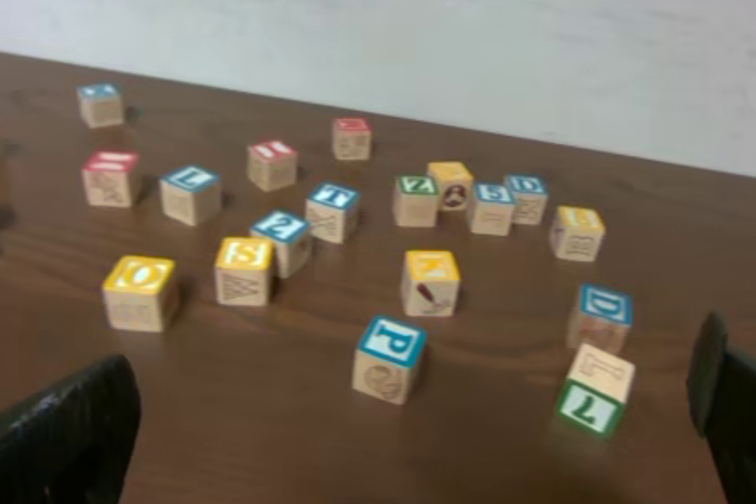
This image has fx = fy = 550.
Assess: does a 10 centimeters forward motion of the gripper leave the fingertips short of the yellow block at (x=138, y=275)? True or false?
True
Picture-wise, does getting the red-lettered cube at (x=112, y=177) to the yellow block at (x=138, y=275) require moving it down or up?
down
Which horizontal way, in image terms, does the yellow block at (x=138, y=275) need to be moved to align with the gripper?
right
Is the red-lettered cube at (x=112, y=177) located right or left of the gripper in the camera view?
left
